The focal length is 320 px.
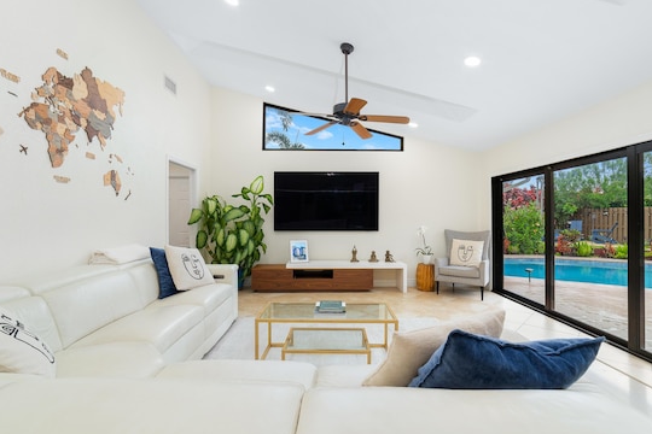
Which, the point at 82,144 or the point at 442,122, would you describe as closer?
the point at 82,144

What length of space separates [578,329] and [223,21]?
16.1ft

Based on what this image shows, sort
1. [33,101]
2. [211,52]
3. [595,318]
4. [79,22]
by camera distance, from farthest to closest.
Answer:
[211,52] → [595,318] → [79,22] → [33,101]

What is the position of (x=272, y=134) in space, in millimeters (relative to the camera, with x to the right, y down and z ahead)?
(-904, -1398, 5380)

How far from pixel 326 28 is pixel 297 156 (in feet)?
8.56

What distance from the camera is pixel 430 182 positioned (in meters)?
5.37

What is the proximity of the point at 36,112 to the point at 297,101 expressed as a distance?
134 inches

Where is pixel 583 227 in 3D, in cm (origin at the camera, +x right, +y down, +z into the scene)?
(286, 11, 350)

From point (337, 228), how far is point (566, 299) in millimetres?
3216

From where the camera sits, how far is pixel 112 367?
1.57 m

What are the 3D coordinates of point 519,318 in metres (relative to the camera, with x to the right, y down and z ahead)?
(2.29, 1.20, 3.74)

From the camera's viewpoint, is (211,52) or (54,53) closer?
(54,53)

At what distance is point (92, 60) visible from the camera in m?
2.72

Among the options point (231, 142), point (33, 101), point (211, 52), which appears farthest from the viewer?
point (231, 142)

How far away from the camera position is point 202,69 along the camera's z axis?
4.69 m

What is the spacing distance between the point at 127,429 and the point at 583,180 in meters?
4.33

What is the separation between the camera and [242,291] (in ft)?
16.6

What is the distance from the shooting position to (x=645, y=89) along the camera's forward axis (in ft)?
8.34

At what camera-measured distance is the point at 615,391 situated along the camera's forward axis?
2.16 meters

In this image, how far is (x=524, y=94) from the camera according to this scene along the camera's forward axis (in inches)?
123

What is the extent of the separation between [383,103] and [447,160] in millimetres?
1823

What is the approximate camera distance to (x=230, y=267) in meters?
3.60

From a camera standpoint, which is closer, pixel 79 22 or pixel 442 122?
pixel 79 22
